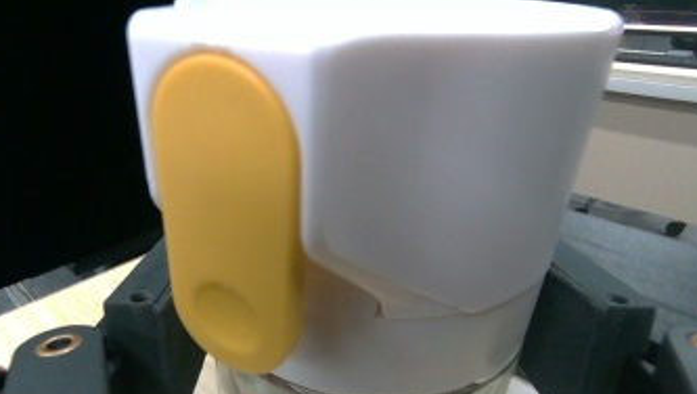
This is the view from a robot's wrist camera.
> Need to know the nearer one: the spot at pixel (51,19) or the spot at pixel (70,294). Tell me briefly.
Looks like the spot at pixel (70,294).
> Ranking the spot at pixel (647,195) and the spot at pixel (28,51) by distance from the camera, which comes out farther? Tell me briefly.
The spot at pixel (647,195), by depth.
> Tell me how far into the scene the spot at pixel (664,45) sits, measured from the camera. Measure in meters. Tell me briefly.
About 1.680 m from the camera.
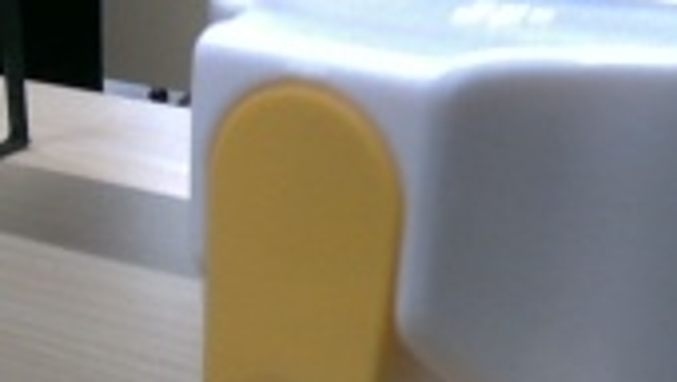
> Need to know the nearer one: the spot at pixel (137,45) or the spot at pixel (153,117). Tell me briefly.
Looks like the spot at pixel (153,117).
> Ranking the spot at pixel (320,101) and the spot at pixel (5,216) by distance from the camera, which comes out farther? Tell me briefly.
The spot at pixel (5,216), by depth.
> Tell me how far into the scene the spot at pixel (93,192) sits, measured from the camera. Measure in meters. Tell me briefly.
About 0.471 m from the camera.
